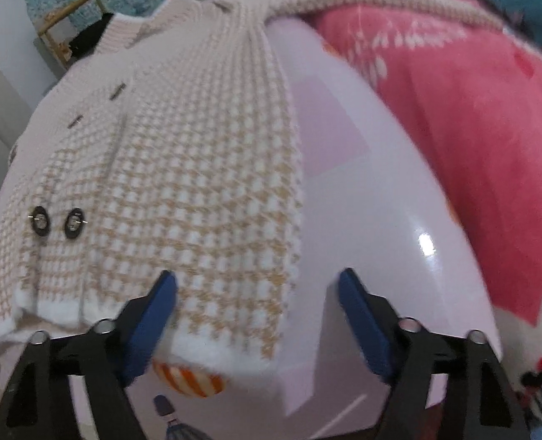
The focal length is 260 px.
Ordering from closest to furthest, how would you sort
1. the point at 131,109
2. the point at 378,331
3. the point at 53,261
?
1. the point at 378,331
2. the point at 53,261
3. the point at 131,109

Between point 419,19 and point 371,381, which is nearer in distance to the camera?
point 371,381

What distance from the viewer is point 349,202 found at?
0.141 metres

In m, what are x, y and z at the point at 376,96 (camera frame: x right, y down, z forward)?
(0.087, -0.099, 0.181)

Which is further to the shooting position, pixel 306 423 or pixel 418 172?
pixel 418 172

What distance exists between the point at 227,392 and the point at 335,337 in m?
0.064

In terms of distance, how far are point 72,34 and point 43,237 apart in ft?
6.143

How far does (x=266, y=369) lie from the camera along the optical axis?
0.111 meters

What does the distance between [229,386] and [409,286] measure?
4.19 inches

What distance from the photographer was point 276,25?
0.249 metres

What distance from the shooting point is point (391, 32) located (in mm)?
183

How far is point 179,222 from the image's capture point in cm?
15.2

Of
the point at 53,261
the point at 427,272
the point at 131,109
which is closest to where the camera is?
the point at 427,272

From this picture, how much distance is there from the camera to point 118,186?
0.551 ft

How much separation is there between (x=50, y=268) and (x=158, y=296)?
155 millimetres

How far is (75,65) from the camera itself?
1.543 feet

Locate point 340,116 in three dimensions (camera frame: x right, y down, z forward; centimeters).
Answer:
(4.9, -7.2, 16.7)

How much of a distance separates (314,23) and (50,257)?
40.1 cm

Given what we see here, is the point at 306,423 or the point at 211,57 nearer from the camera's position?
the point at 306,423

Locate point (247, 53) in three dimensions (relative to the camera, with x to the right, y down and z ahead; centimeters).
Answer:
(-2.1, -16.2, 21.4)

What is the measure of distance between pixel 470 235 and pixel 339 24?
0.862 ft

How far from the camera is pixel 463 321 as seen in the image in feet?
0.321

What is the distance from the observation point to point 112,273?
144 mm
